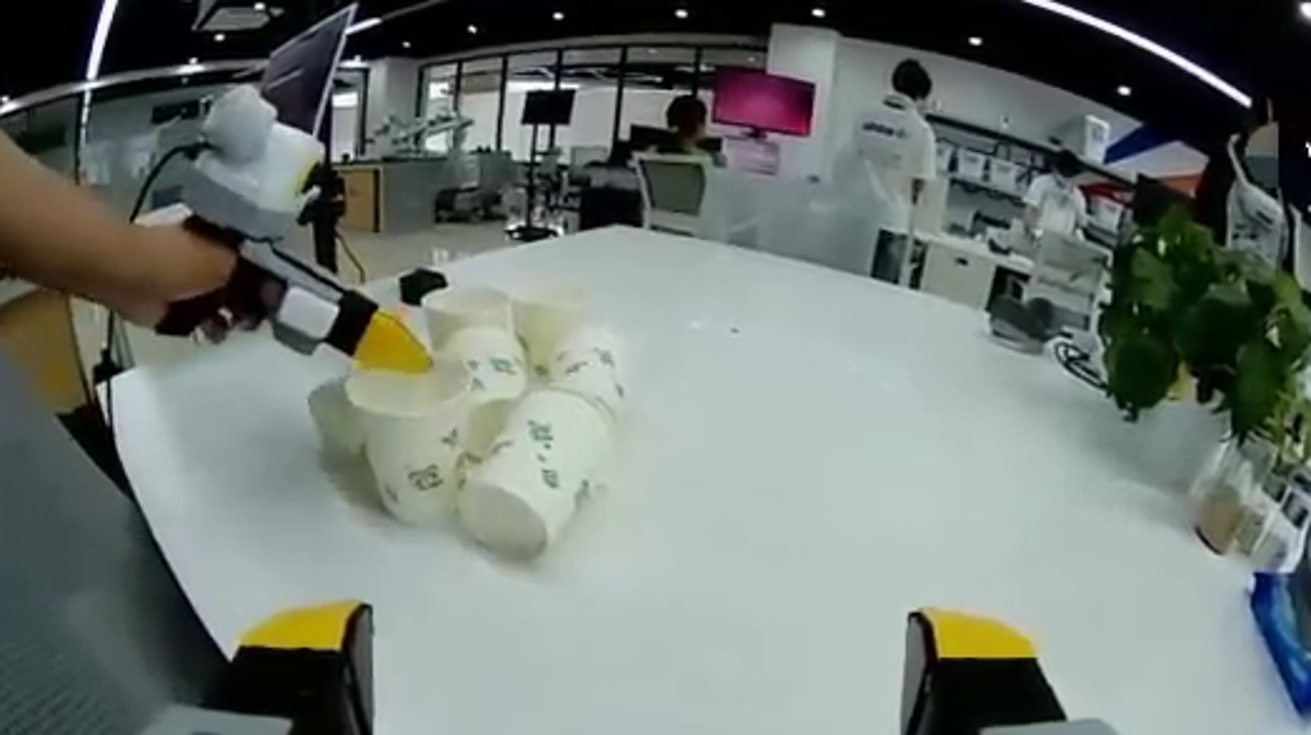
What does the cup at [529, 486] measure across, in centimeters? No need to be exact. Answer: Roughly 5 cm
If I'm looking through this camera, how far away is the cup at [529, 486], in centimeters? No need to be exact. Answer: Roughly 25 cm
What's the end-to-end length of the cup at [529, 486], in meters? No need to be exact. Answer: Roughly 0.10 m
